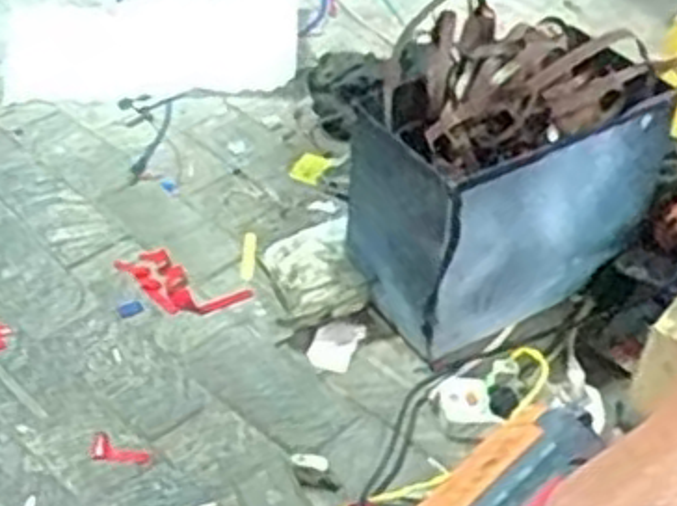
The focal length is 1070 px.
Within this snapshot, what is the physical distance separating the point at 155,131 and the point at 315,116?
259mm

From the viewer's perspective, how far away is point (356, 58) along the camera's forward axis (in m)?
1.804

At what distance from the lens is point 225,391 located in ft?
4.363

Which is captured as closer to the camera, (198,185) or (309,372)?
(309,372)

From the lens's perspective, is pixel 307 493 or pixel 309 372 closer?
pixel 307 493

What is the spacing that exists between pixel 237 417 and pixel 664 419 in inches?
37.08

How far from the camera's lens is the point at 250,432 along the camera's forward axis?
1278mm

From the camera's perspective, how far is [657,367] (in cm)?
120.5

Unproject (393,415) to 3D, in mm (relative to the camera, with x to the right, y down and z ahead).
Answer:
(66, 195, 1289)

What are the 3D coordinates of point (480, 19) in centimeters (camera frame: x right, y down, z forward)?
(16.7, -27.6, 130.7)

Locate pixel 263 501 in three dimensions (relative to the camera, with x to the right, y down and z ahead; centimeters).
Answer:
(-8.4, 27.7, 118.1)

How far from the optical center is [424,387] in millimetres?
1313

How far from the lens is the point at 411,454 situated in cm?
124.4

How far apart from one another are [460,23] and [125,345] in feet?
1.905

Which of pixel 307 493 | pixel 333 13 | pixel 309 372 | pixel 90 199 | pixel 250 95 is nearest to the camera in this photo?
pixel 307 493

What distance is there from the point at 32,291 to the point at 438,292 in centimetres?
56.8

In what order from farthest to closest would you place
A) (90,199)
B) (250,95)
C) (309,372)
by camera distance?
(250,95), (90,199), (309,372)

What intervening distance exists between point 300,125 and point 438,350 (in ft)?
1.776

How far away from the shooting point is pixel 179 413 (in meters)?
1.300

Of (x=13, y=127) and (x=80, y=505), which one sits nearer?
(x=80, y=505)

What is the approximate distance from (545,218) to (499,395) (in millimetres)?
225

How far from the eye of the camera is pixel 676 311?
122.0cm

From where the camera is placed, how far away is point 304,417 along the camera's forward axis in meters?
1.293
